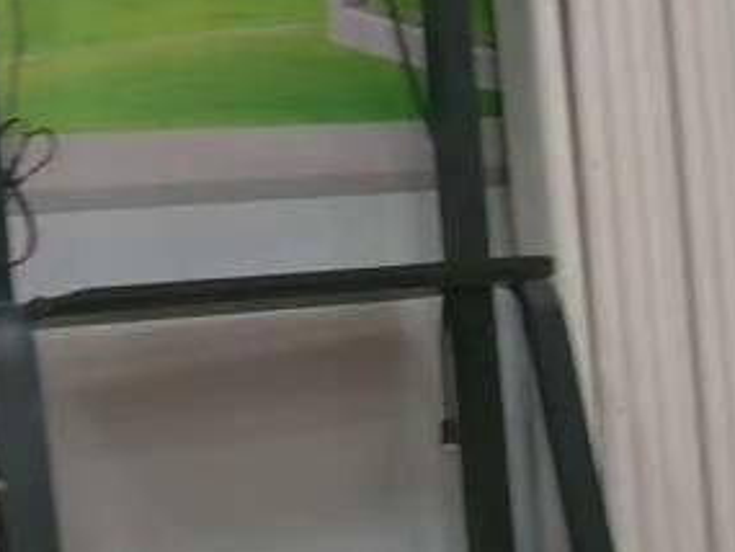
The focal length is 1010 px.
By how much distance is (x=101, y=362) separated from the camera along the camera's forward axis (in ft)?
3.527

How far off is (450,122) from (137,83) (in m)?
0.345

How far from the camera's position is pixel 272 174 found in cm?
117.3

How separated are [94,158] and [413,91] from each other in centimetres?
39.3

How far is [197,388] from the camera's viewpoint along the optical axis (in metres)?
1.118

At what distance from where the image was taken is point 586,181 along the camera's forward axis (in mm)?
1182

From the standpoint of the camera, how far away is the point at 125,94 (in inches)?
43.69

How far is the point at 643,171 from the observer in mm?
1208

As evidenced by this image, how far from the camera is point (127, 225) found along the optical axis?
3.608ft

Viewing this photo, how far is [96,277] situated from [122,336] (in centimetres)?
7.1

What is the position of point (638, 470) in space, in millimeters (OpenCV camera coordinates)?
(293, 218, 1168)

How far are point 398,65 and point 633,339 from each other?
416 millimetres

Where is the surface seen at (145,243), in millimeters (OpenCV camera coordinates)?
(-246, -36, 1106)

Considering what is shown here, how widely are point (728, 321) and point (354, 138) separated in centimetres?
47.4

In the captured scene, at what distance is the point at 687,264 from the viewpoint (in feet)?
4.037

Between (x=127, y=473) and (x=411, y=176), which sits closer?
(x=127, y=473)

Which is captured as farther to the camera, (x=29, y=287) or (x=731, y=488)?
(x=731, y=488)

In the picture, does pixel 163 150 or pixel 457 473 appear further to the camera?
pixel 457 473

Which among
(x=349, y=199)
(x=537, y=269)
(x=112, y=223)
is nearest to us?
(x=537, y=269)

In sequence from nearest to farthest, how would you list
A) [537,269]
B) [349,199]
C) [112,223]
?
[537,269]
[112,223]
[349,199]

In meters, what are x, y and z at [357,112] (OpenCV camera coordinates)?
(-0.017, -0.191, 1.224)

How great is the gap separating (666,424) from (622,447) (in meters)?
0.063

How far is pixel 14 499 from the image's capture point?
0.764 meters
